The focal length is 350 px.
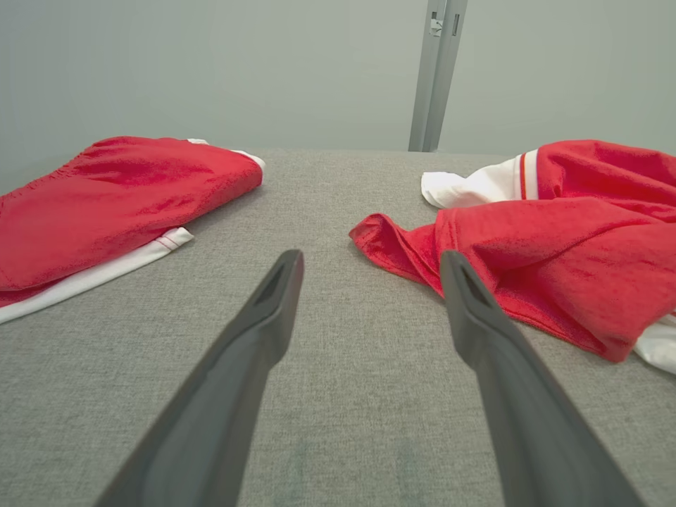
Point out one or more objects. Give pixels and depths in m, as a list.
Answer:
- garment [601,239]: 0.177 m

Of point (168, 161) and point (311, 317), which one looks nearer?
point (311, 317)

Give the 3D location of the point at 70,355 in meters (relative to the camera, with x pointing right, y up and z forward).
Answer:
(-0.138, -0.052, 0.183)

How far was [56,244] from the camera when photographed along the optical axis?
21.0cm

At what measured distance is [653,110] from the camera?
2.193 feet

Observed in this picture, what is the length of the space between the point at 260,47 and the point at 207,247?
484 millimetres

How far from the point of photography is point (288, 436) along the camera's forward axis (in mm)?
156

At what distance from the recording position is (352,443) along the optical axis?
154 millimetres

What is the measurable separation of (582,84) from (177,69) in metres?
0.770

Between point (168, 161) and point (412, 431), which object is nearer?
point (412, 431)

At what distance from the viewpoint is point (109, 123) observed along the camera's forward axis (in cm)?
64.7

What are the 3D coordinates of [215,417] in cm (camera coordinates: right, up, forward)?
(-2.2, -3.0, 6.5)

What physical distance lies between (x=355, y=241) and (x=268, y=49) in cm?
49.8

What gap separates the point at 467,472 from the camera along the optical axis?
0.145 meters

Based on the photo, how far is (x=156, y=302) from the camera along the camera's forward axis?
0.209 meters

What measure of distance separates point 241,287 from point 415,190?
0.181 meters

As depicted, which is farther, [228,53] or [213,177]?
[228,53]

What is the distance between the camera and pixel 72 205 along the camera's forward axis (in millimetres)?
238
